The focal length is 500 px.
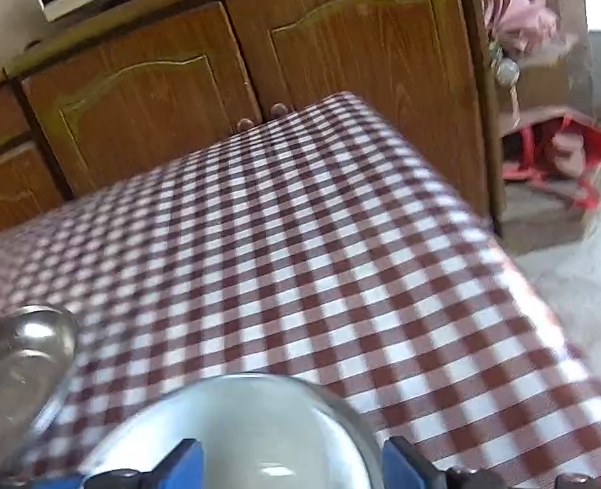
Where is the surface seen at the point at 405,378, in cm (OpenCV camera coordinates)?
(6.5, 8.1, 29.4)

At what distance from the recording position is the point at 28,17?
1.116m

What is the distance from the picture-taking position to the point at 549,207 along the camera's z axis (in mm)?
1012

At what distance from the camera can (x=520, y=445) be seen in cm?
23.0

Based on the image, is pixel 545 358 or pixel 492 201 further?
pixel 492 201

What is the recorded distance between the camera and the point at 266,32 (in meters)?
0.773

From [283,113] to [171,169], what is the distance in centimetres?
22.5

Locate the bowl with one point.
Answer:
(261, 482)

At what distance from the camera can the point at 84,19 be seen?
2.853 feet

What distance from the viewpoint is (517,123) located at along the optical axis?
1.041 metres

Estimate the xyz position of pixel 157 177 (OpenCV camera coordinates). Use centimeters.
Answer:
(-20.6, -10.2, 70.5)

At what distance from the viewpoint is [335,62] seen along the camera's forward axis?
2.645 feet

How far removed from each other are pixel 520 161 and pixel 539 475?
1017 mm

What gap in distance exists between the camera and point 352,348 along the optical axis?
1.078 ft

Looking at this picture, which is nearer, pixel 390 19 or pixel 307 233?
pixel 307 233

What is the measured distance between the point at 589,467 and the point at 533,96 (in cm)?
128.0

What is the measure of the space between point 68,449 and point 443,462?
0.260 meters
